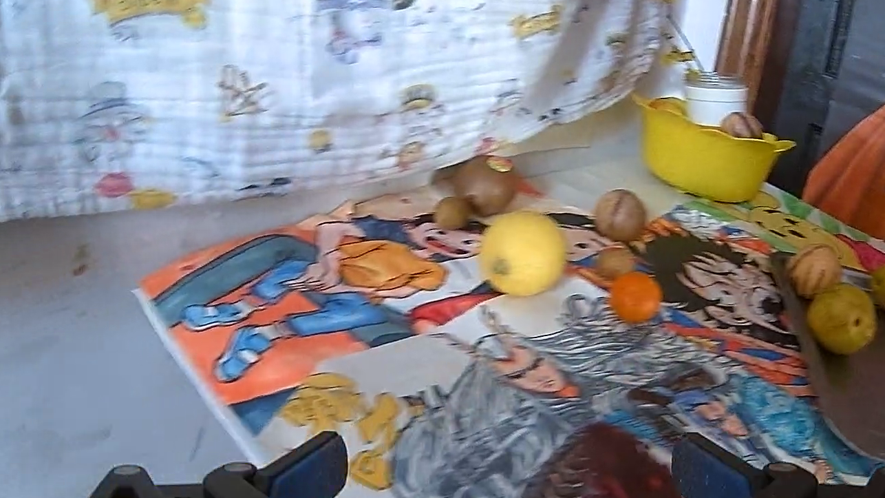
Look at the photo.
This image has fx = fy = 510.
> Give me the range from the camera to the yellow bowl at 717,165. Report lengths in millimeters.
544
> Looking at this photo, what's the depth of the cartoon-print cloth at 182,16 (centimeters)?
19.0
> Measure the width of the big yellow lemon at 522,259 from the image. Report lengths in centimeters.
5.4
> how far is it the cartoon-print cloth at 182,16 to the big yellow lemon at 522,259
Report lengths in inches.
9.5
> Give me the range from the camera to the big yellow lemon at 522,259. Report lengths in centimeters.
30.1
